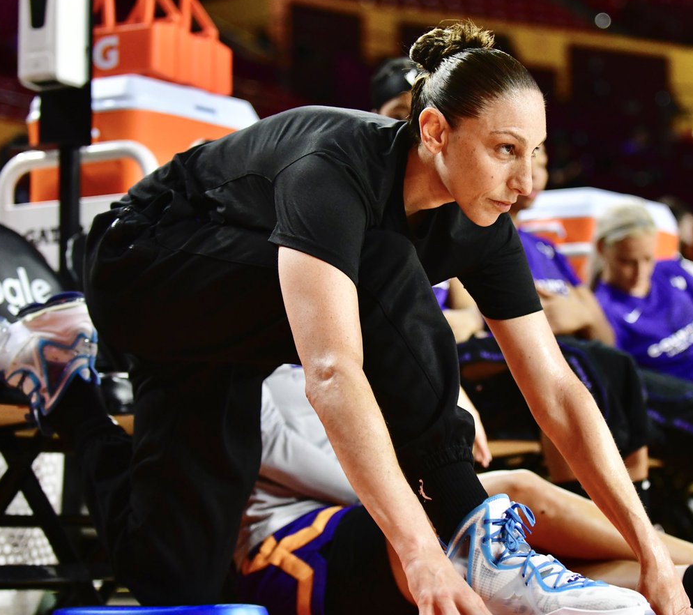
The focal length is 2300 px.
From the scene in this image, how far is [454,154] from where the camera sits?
267cm

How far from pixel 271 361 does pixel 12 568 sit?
3.09ft

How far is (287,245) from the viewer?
2.55 metres

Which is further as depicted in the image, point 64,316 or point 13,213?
point 13,213

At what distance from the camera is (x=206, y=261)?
293 cm

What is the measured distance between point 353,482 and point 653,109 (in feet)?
77.8

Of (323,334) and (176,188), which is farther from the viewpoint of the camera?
(176,188)

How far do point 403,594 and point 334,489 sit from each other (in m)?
0.47

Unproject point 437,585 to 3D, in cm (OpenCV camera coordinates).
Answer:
(9, 27, 222)

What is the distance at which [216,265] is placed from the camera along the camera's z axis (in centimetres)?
291

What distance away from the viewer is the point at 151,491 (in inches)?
130

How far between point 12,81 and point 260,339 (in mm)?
15647

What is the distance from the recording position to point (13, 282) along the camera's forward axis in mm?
4549

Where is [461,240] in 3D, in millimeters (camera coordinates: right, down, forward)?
(148, -86, 2946)

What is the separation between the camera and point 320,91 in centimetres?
2319

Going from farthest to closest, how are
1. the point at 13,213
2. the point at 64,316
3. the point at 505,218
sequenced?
the point at 13,213
the point at 64,316
the point at 505,218

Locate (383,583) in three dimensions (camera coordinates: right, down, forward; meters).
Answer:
(0.06, 0.41, 3.39)

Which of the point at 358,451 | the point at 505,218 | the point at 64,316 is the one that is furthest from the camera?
the point at 64,316

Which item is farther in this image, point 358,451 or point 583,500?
point 583,500

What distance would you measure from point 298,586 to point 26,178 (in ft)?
13.8

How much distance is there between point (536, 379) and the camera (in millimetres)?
3041

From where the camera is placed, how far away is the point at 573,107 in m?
24.8

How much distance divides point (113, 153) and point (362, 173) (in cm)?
278
